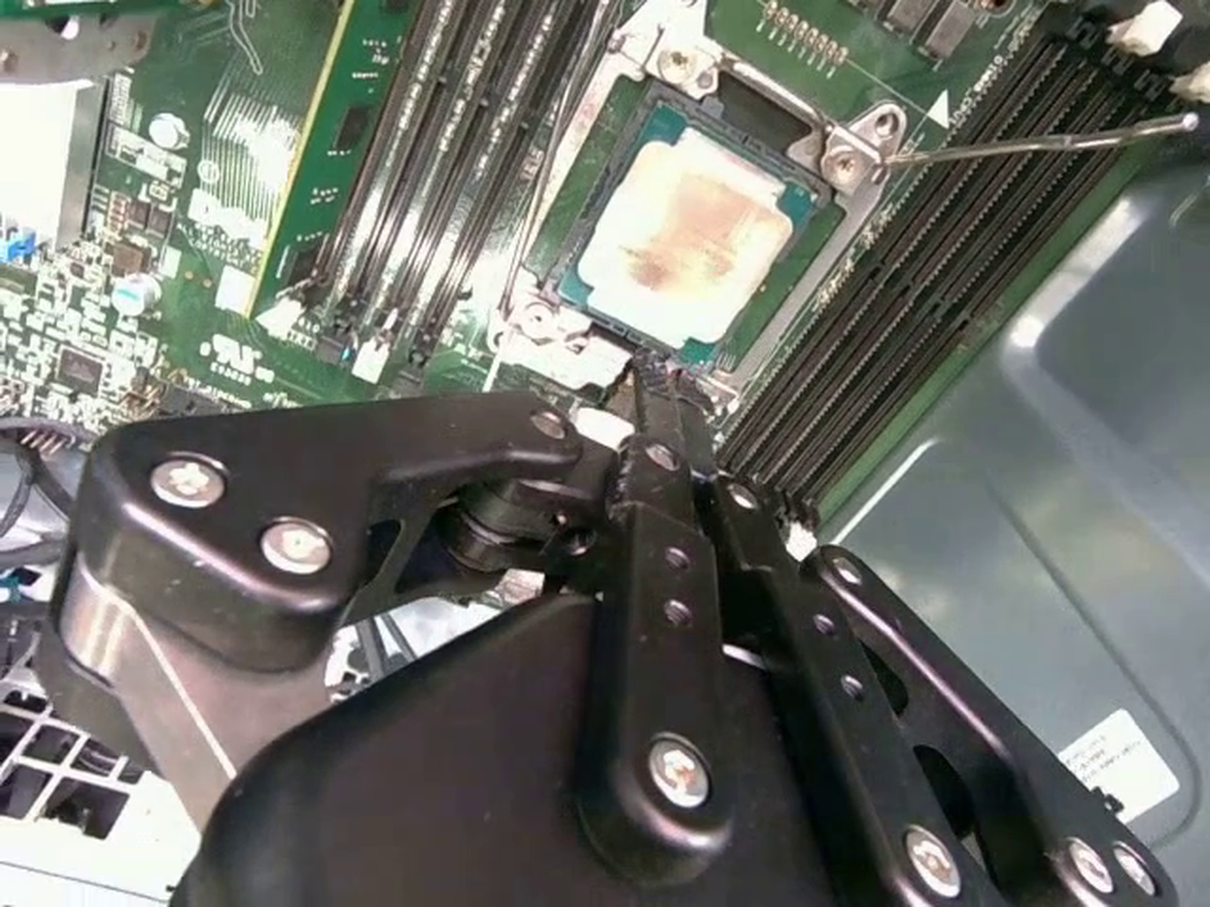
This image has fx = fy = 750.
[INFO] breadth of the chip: 4 cm
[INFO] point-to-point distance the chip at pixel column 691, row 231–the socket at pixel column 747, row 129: 3 cm
